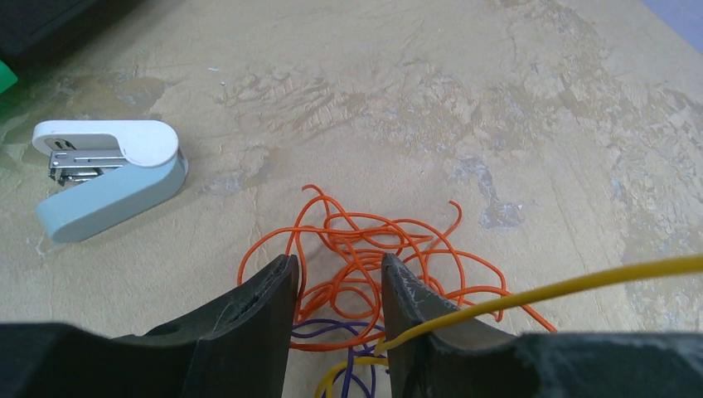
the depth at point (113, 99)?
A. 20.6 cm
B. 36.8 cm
A
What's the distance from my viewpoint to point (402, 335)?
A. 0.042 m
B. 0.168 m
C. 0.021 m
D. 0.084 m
D
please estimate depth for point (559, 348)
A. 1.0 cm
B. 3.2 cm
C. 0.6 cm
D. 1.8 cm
B
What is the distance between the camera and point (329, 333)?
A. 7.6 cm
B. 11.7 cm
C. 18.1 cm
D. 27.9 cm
C
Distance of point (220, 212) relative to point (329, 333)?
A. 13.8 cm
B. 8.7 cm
B
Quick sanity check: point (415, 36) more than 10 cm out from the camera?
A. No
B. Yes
B
